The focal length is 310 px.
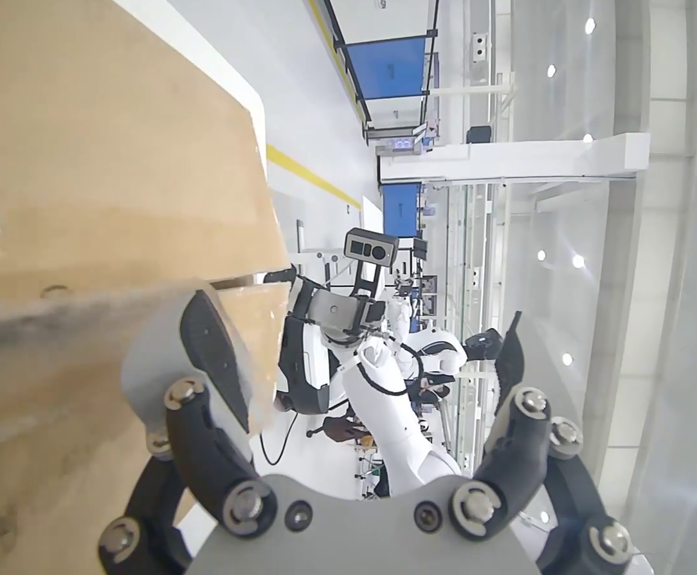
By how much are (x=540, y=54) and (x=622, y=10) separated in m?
1.72

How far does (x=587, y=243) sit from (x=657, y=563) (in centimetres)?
668.5

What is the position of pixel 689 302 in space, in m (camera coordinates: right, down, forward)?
(6.645, 0.274, 5.220)

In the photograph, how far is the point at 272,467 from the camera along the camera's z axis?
198.5cm

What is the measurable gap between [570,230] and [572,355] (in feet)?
10.33

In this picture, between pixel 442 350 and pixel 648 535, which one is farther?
pixel 648 535

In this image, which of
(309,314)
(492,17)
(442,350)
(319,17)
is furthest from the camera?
(492,17)

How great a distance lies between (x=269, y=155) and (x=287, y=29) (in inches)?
41.97

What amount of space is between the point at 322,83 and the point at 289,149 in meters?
1.27

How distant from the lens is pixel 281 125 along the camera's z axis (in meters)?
2.25

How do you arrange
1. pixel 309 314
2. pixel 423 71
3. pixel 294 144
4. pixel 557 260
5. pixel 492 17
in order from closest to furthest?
pixel 309 314 → pixel 294 144 → pixel 423 71 → pixel 492 17 → pixel 557 260

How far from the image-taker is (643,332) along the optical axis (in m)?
5.89

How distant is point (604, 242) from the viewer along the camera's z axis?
6396 millimetres

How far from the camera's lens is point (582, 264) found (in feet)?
22.57

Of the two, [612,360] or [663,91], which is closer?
[663,91]

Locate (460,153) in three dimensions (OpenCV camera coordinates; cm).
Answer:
(240.8, -290.9, 658.2)

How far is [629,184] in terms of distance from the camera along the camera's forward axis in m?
5.84

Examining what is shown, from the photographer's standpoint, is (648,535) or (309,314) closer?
(309,314)

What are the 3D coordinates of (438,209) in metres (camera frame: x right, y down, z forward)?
(2.459, -2.144, 8.369)

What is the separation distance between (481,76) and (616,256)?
500.0cm

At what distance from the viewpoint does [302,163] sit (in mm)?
2652

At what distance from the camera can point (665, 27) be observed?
4.83 meters

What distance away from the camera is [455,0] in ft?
19.88
